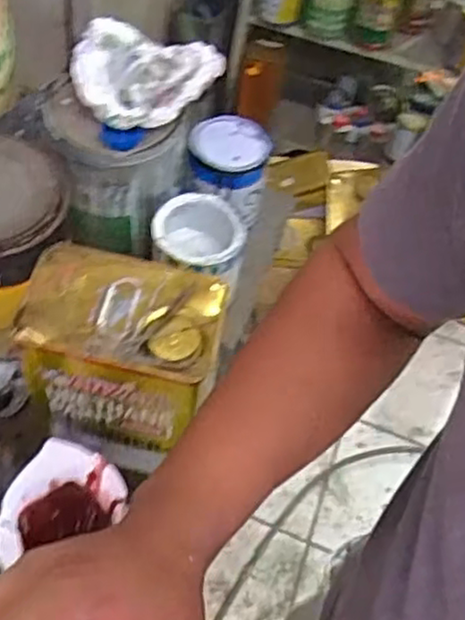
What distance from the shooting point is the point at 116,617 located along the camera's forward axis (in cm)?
30.5

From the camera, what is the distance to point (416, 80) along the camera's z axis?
87.05 inches

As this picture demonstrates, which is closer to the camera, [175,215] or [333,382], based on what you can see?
[333,382]

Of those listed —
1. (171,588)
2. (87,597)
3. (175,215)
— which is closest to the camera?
(87,597)

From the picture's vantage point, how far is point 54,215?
681 mm

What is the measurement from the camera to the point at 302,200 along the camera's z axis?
153.4cm

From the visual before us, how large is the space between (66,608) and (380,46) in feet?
5.87

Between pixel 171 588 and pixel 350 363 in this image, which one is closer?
pixel 171 588

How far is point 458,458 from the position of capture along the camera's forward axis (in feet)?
1.03

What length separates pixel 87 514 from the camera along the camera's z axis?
2.044 feet

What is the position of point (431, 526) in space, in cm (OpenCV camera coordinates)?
(8.6, 9.4, 33.3)

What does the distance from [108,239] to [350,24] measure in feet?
3.96

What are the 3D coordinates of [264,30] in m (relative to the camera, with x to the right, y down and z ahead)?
(0.085, -0.759, 1.873)

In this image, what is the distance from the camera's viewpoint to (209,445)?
0.39 metres

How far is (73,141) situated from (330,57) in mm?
1518

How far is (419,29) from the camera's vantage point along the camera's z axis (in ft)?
5.96

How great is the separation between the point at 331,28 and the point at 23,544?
1.54 m

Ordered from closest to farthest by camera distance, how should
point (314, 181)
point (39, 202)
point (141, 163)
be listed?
point (39, 202) → point (141, 163) → point (314, 181)

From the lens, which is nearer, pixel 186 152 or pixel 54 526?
pixel 54 526

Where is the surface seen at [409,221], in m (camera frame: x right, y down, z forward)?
(0.092, -0.048, 0.384)

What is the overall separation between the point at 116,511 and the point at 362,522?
1.04 metres

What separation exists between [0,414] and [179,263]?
271 mm

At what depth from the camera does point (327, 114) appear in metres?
2.04
